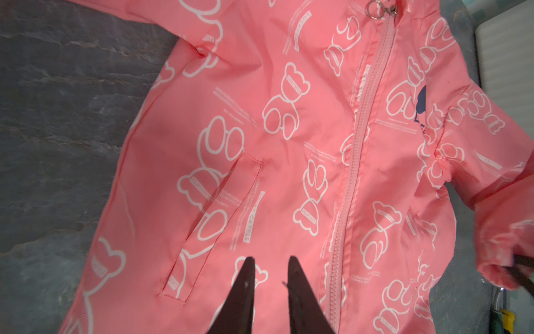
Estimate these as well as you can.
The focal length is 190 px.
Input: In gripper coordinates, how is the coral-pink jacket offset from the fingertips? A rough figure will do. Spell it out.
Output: right: five centimetres, up: four centimetres, forward: thirteen centimetres
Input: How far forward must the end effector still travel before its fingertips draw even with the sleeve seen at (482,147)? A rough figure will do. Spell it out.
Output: nineteen centimetres
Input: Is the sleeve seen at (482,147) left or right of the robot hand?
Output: right
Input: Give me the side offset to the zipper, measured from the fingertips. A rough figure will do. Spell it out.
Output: right: seven centimetres
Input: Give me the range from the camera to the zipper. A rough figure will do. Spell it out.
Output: nineteen centimetres
